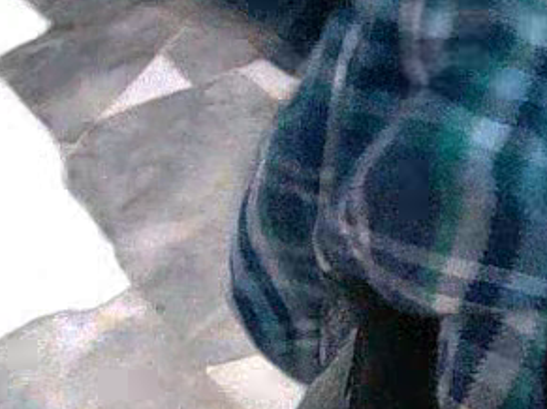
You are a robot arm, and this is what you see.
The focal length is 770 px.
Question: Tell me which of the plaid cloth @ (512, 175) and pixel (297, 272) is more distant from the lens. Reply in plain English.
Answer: My answer is pixel (297, 272).

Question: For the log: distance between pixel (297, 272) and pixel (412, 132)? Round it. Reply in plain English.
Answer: My estimate is 6 centimetres.

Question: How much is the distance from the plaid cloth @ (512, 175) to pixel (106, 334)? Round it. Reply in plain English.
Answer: Close to 90 centimetres.

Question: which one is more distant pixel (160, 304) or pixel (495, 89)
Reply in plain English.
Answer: Pixel (160, 304) is more distant.

